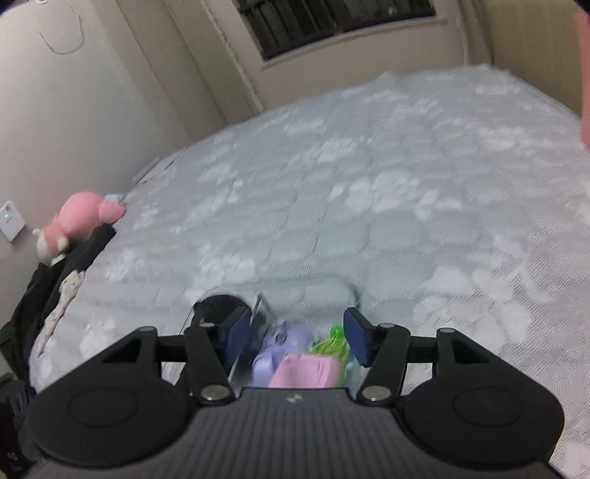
is the spot at pixel [332, 43] closer than 3000 mm to the camera
Yes or no?
yes
is the spot at pixel [467, 159] closer than 200 mm to the camera
Yes or no?
no
is the spot at pixel [490, 63] closer than 600 mm to the camera
Yes or no?
no
is the spot at pixel [435, 88] closer than 1000 mm to the camera
Yes or no?
yes
